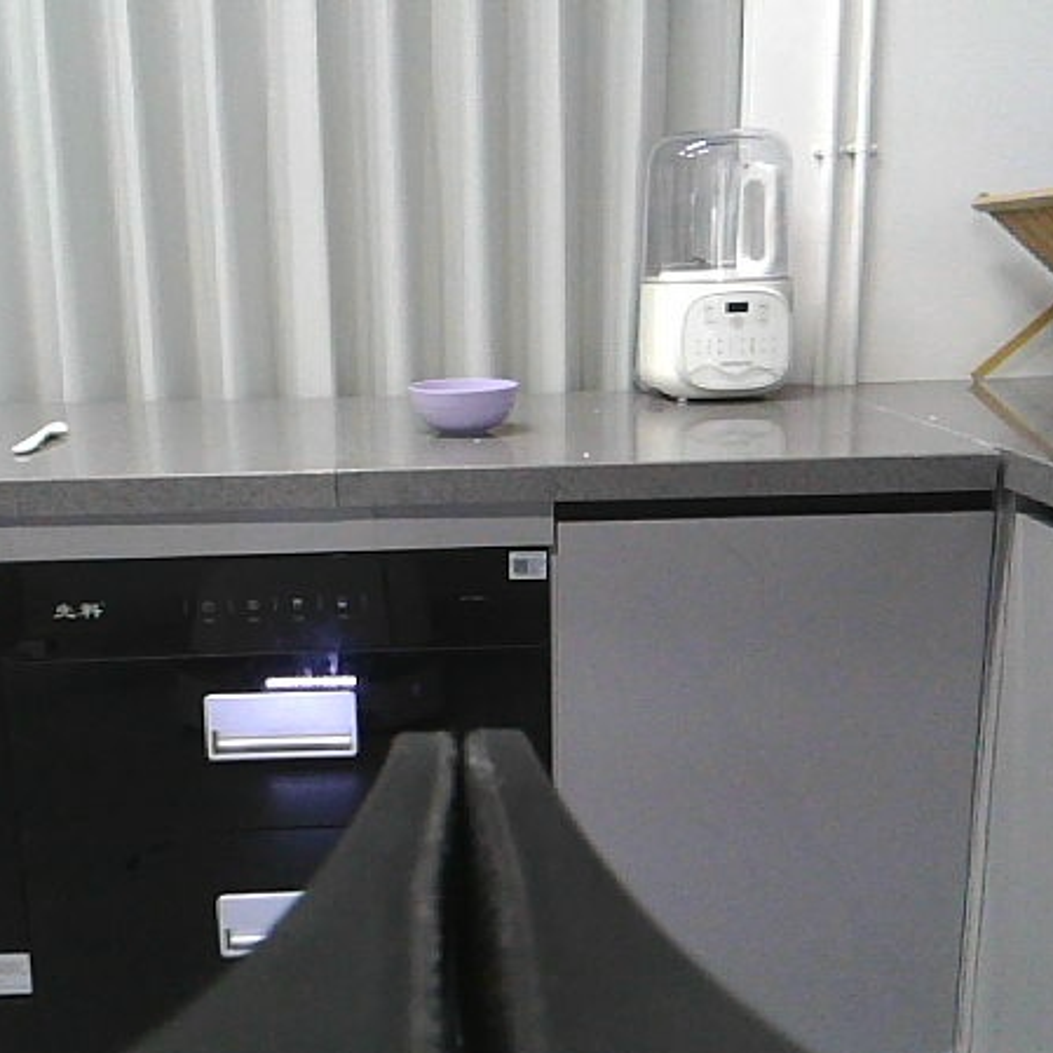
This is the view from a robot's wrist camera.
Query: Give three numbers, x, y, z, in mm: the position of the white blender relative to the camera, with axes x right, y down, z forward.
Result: 338, -312, 1566
